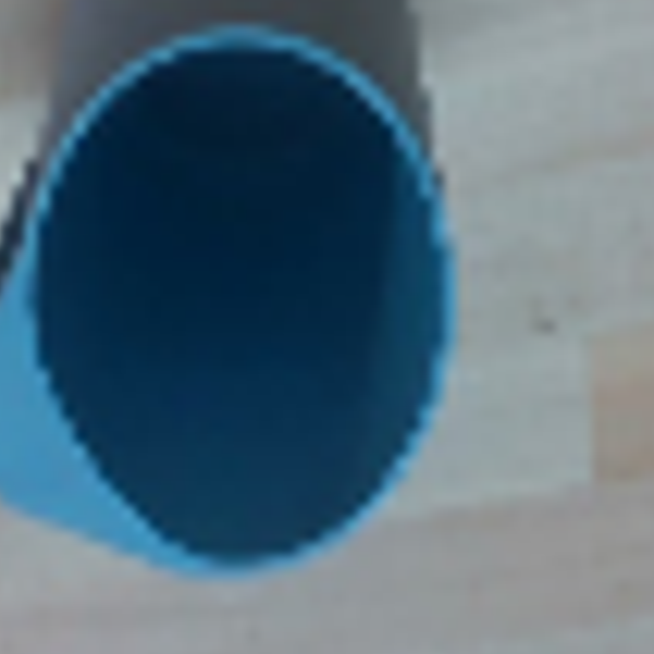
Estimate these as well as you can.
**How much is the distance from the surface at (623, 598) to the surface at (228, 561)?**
About 17.3 centimeters.

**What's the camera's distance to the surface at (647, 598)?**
About 41.8 centimeters.

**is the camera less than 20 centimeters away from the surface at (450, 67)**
No.

